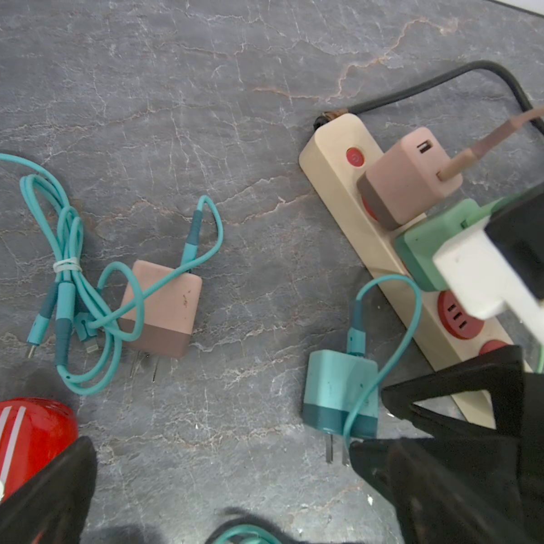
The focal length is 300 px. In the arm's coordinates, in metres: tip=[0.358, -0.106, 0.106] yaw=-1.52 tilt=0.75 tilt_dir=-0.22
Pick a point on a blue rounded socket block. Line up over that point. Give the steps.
Blue rounded socket block: at (342, 375)
Where the gripper would land: (205, 402)
Error right in the image ≈ 0.080 m
Error up in the image ≈ 0.016 m
Image right, in the arm's axes = (cos(yaw), sin(yaw)) = (cos(-1.52), sin(-1.52)) = (0.051, -0.999)
Image up, in the arm's axes = (-sin(yaw), cos(yaw)) = (0.999, 0.051)
Move = error right · image right + error up · image up = 0.080 · (0.051, -0.999) + 0.016 · (0.999, 0.051) = (0.020, -0.079) m
New position = tip + move = (0.358, -0.106) + (0.020, -0.079) = (0.378, -0.185) m
Distance to move = √(0.020² + (-0.079)²) = 0.081 m
Lined up already (within 0.02 m)? 0.081 ≥ 0.02, so no
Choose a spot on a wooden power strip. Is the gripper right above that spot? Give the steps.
Wooden power strip: at (327, 167)
Where the gripper would land: (205, 402)
Error right in the image ≈ 0.081 m
Error up in the image ≈ 0.150 m
Image right, in the arm's axes = (cos(yaw), sin(yaw)) = (cos(-1.52), sin(-1.52)) = (0.051, -0.999)
Image up, in the arm's axes = (-sin(yaw), cos(yaw)) = (0.999, 0.051)
Move = error right · image right + error up · image up = 0.081 · (0.051, -0.999) + 0.150 · (0.999, 0.051) = (0.154, -0.073) m
New position = tip + move = (0.358, -0.106) + (0.154, -0.073) = (0.512, -0.179) m
Distance to move = √(0.154² + (-0.073)²) = 0.170 m
Lined up (within 0.02 m)? 0.170 ≥ 0.02, so no
